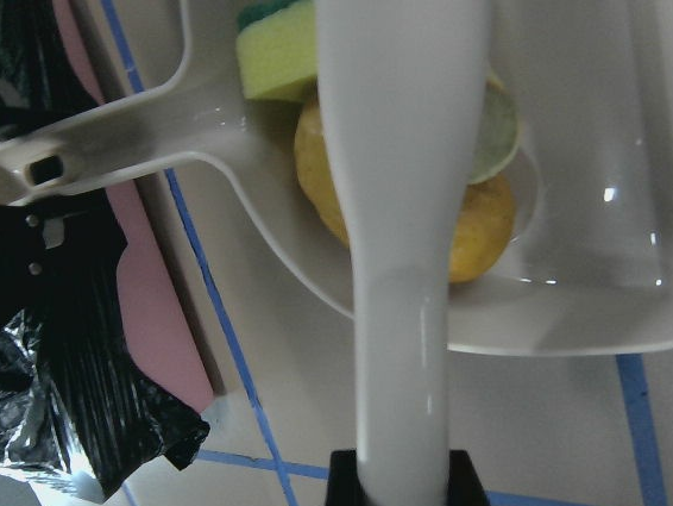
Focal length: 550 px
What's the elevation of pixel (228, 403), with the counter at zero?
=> 0.0 in
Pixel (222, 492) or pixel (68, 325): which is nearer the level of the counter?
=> pixel (222, 492)
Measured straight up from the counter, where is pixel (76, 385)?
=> 3.4 in
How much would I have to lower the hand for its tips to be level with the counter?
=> 4.4 in
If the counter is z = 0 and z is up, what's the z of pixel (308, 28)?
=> 2.5 in
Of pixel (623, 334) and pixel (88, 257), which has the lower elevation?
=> pixel (623, 334)
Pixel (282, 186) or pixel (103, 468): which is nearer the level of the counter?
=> pixel (282, 186)
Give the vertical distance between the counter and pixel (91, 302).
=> 2.6 in
